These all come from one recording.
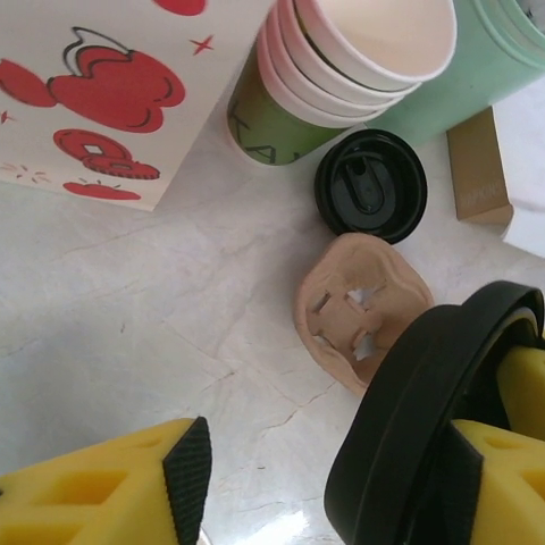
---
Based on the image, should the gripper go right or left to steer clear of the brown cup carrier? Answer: Left
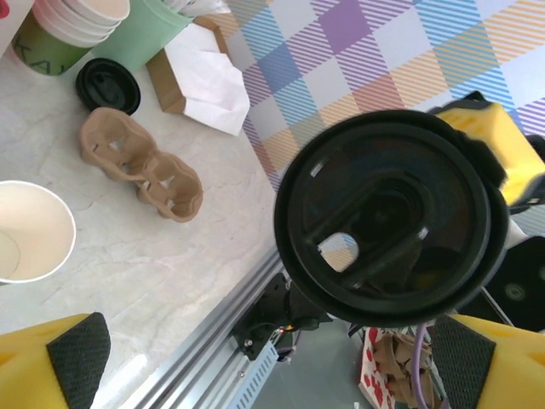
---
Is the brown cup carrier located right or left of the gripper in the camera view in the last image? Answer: Left
